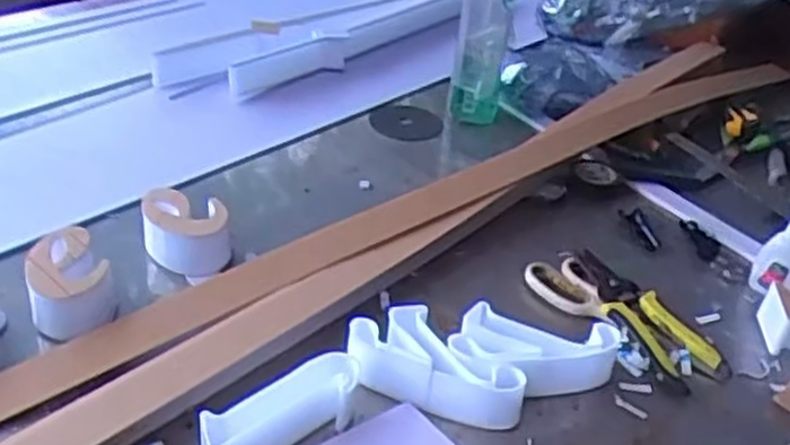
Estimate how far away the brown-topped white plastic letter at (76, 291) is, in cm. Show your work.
Edges: (55, 231), (79, 335)
Real span ≈ 8.5 cm
Span in pixels = sqrt((79 - 55)^2 + (335 - 231)^2) = 107 px
Focal length ≈ 840 px
Distance from the camera = focal length * real span / span in pixels = 840 * 8.5 / 107 = 66.7 cm
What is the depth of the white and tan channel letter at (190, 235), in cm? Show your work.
Edges: (143, 233), (230, 233)
Real span ≈ 7.7 cm
Span in pixels = 230 - 143 = 87 px
Distance from the camera = focal length * real span / span in pixels = 840 * 7.7 / 87 = 74.3 cm
